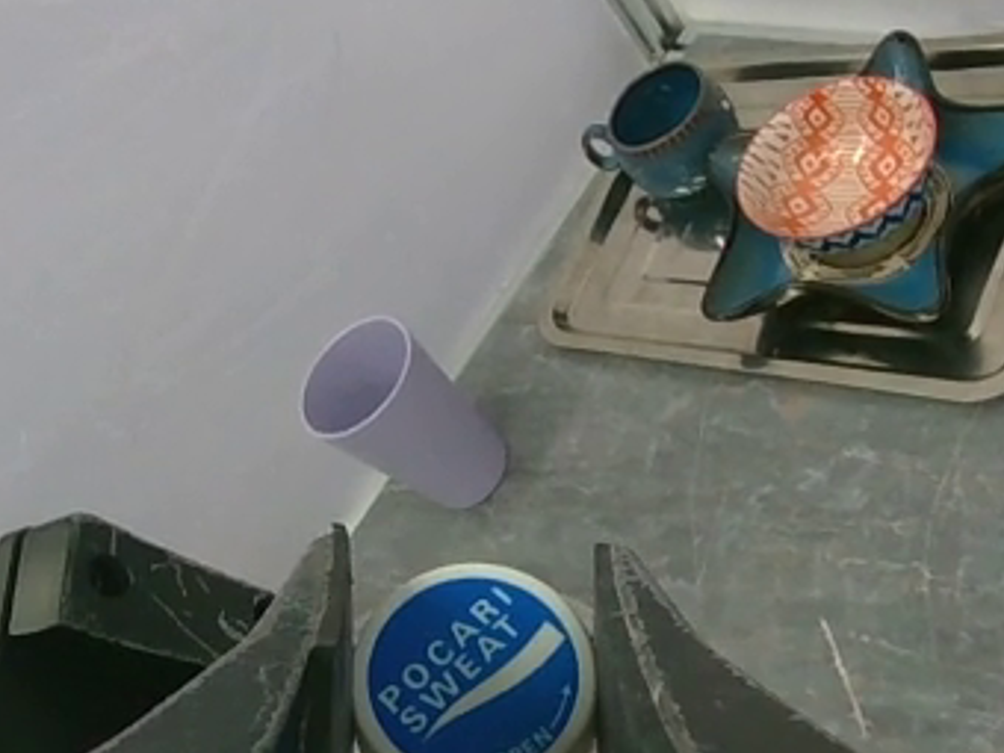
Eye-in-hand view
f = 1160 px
**Based on the photo, is the lilac cup at (379, 400) too wide to grip with fingers that open to 0.1 m? (yes/no)**
no

**Would you say the blue cup at (674, 113) is narrower than 0.2 m? (yes/no)**
yes

**With respect to the picture, does the blue cup at (674, 113) head down or up to reach the round blue-and-white plastic cap at (470, 689)?**
down

**Down or up: in the picture, where is the blue cup at (674, 113) compared with the lilac cup at (379, 400)?**
up

